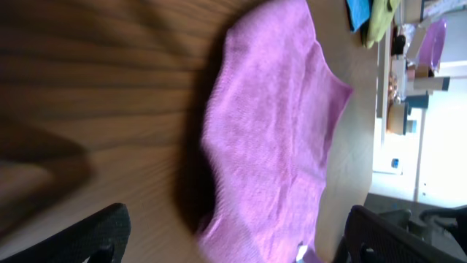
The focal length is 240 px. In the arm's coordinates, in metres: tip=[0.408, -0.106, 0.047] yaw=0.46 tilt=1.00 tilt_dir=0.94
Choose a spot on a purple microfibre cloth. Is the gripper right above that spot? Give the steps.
Purple microfibre cloth: at (278, 101)
Spot straight below the gripper: (145, 188)
Gap right in the image ≈ 0.146 m
Gap up in the image ≈ 0.057 m
Image right, in the arm's axes = (cos(yaw), sin(yaw)) = (cos(0.46), sin(0.46)) = (0.896, 0.444)
Image up, in the arm's axes = (-sin(yaw), cos(yaw)) = (-0.444, 0.896)
Move = gap right × image right + gap up × image up = 0.146 × (0.896, 0.444) + 0.057 × (-0.444, 0.896) = (0.106, 0.116) m
Goal = tip + move = (0.408, -0.106) + (0.106, 0.116) = (0.514, 0.010) m
Distance to move = √(0.106² + 0.116²) = 0.157 m
Lined up (within 0.02 m)? 0.157 ≥ 0.02, so no
